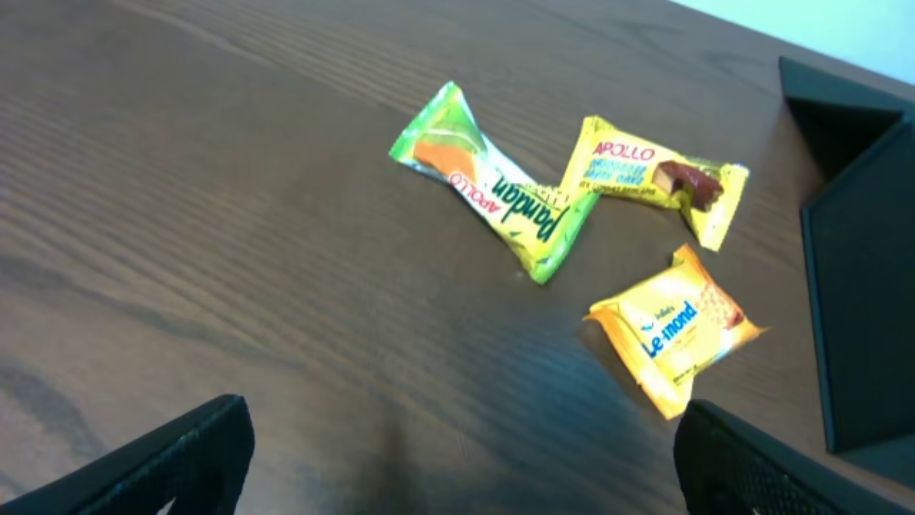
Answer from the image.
Q1. If you crop this photo a little at a time from the top edge, which of the yellow packet seen at column 675, row 324 or the green packet seen at column 535, row 213 gets cut off first?
A1. the green packet

Q2. If this photo were flipped vertically, would the yellow packet seen at column 675, row 324 appear on the left or right side of the gripper?
A2. right

Q3. In a pixel editor, which arrow, right or left, would you hold to drag a marker placed on the yellow packet seen at column 675, row 324 over to the green packet seen at column 535, row 213?
A3. left

